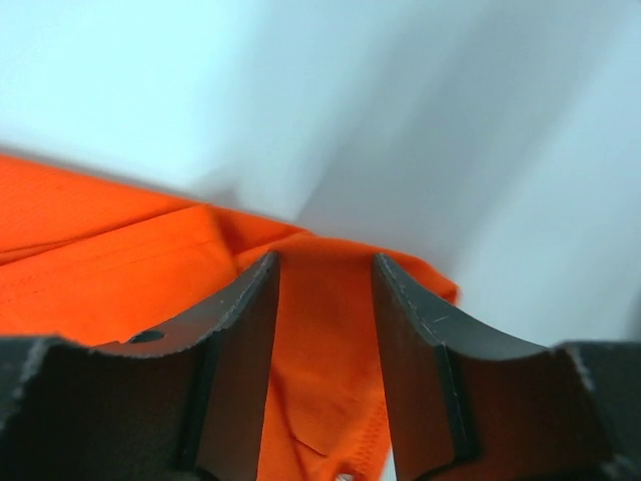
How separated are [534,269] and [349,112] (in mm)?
106

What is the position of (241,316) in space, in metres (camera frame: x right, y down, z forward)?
(-0.020, 0.021, 0.089)

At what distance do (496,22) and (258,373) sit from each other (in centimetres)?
16.1

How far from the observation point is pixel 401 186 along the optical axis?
0.162 m

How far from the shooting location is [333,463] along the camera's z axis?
6.54 inches

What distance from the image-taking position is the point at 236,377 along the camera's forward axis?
0.086 m

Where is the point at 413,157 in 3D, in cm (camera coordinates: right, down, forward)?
(3.6, -2.9, 16.2)

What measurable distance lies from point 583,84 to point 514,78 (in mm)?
29

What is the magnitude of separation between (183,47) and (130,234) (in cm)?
7.5

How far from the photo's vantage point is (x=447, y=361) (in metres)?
0.065

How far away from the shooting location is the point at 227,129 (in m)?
0.153

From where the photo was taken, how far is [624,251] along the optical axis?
6.59 inches

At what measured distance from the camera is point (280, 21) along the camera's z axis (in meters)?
0.151

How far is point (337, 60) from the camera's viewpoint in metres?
0.156

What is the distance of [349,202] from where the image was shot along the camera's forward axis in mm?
159

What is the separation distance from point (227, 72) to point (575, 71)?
142mm

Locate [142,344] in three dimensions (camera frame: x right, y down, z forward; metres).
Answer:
(-0.033, 0.021, 0.067)

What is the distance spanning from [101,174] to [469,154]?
0.494ft
